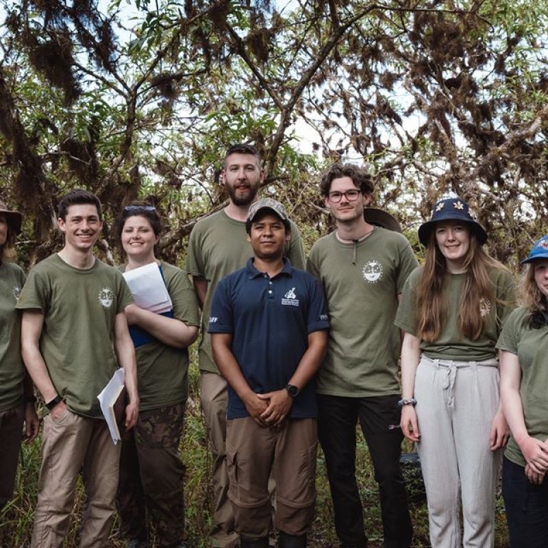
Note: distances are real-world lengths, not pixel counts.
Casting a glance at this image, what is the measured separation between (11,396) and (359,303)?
2.08m

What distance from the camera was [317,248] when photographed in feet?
13.0

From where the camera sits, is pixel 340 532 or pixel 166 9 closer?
pixel 340 532

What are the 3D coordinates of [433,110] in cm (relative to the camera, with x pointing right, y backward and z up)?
(260, -991, 267)

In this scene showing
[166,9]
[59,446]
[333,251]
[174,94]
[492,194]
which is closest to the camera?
[59,446]

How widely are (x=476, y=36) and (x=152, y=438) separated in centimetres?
671

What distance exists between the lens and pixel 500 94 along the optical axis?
9766mm

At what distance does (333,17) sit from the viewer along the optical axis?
6000mm

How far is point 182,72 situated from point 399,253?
365 centimetres

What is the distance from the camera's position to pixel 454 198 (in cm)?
341

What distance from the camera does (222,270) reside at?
13.0ft

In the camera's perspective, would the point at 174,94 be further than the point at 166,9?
Yes

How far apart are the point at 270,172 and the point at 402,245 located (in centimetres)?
275

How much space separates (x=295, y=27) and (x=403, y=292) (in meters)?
6.13

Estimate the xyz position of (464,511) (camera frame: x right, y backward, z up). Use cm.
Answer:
(99, -316, -123)

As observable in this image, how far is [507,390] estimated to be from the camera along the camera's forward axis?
298 cm

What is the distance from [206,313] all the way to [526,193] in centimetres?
677

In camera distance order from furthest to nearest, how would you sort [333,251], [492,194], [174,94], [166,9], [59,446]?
[492,194], [174,94], [166,9], [333,251], [59,446]

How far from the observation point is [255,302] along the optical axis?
343cm

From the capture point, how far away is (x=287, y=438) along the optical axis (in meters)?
3.41

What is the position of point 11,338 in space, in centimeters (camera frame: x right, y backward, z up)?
(-146, -337, -36)

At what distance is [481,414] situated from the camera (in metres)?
3.14

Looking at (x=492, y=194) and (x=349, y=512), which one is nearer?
(x=349, y=512)
